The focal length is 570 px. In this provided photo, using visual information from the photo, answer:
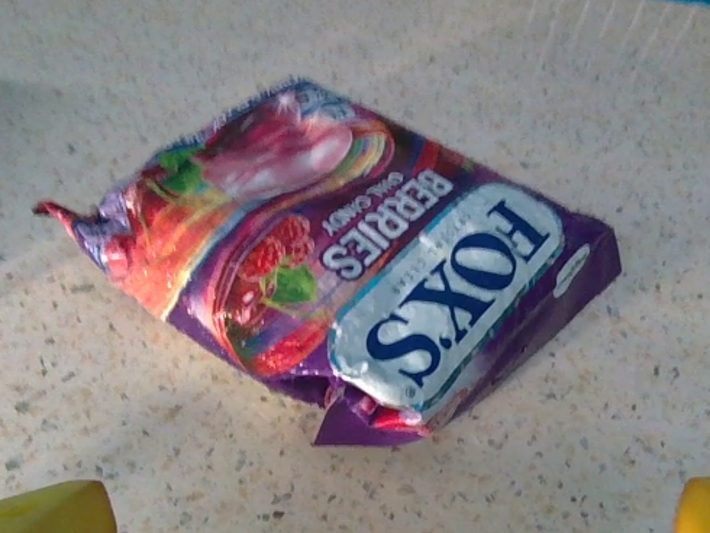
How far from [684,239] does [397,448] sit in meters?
0.15

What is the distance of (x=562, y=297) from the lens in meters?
0.18

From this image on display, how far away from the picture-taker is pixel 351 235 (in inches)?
6.32

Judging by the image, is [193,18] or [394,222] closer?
[394,222]

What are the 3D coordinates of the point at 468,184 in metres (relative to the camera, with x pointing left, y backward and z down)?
(-0.037, -0.183, -0.026)

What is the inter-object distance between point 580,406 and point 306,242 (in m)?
0.10

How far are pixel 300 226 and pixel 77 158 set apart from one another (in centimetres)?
12.7

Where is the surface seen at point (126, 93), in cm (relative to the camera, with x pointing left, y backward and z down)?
(10.3, -26.5, -7.8)

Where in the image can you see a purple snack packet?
[352,271]

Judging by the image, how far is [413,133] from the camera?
199 mm

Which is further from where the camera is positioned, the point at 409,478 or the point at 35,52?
the point at 35,52

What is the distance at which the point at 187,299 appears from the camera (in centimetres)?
15.9

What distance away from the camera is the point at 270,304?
0.486 feet

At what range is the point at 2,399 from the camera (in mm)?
169

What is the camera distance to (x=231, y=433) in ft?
0.54

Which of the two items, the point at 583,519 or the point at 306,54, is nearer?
the point at 583,519

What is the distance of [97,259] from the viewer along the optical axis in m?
0.18

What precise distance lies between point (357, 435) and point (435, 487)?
0.099 ft
